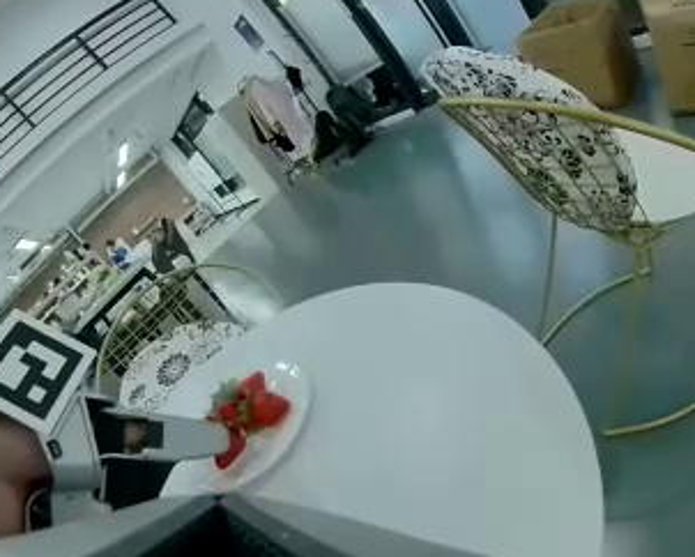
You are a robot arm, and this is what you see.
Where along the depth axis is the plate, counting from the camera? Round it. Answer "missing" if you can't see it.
11in
